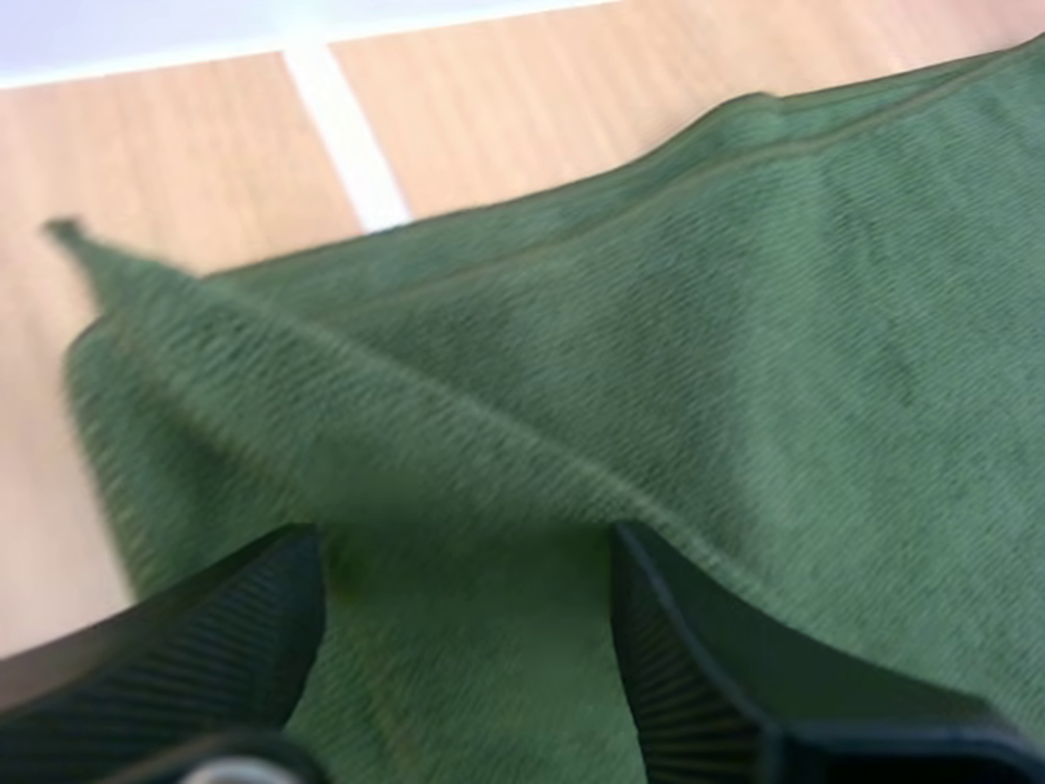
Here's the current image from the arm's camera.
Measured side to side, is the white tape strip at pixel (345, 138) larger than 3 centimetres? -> nope
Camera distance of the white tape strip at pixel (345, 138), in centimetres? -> approximately 16.3 centimetres
